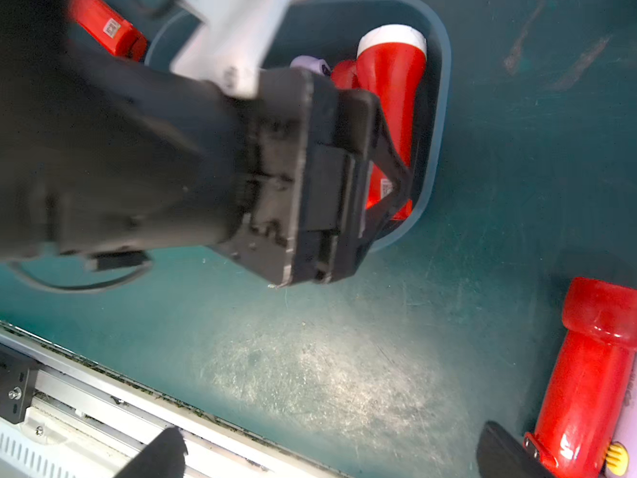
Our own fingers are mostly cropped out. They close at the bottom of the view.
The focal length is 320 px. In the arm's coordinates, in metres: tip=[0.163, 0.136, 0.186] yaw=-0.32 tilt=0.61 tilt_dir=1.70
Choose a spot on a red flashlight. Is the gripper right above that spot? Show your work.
Red flashlight: pixel (610, 315)
Spot straight below the gripper: (384, 351)
Error right in the image ~ 0.138 m
Error up in the image ~ 0.033 m
Image right, in the arm's axes = (cos(yaw), sin(yaw)) = (cos(-0.32), sin(-0.32)) = (0.949, -0.315)
Image up, in the arm's axes = (-sin(yaw), cos(yaw)) = (0.315, 0.949)
Move = error right * image right + error up * image up = 0.138 * (0.949, -0.315) + 0.033 * (0.315, 0.949) = (0.141, -0.012) m
New position = tip + move = (0.163, 0.136) + (0.141, -0.012) = (0.304, 0.124) m
Length of the move = sqrt(0.141**2 + (-0.012)**2) = 0.142 m
Lined up (within 0.02 m)? 0.142 >= 0.02, so no
